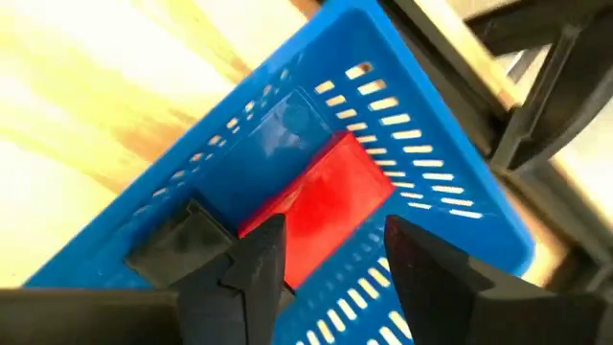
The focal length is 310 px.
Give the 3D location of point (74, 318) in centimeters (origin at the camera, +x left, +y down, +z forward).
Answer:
(2.7, 1.7, 3.6)

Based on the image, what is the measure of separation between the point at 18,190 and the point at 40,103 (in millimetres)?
33

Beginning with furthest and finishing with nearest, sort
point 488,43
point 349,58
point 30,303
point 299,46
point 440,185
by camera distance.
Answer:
point 488,43 > point 440,185 > point 349,58 > point 299,46 > point 30,303

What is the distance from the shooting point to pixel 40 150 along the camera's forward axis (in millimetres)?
115

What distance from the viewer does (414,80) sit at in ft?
0.290

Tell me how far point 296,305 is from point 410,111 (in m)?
0.104

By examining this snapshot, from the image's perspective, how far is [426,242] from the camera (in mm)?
82

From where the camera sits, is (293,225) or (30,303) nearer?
(30,303)

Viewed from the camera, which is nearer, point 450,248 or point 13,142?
point 450,248

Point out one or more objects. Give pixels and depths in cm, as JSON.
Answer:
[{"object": "black block", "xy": [182, 239], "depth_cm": 12.2}, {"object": "red block", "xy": [321, 200], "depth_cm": 14.0}]

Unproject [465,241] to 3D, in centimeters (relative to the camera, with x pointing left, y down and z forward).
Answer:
(-6.2, 2.6, 12.1)

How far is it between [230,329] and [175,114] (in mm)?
98

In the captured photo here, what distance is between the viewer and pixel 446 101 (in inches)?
5.43

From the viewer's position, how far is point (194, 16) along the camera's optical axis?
0.400 ft

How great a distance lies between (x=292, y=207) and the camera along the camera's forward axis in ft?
0.449

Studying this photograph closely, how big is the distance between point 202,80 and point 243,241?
7.6cm

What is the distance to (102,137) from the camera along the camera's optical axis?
0.395 feet

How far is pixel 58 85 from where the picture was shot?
114 mm
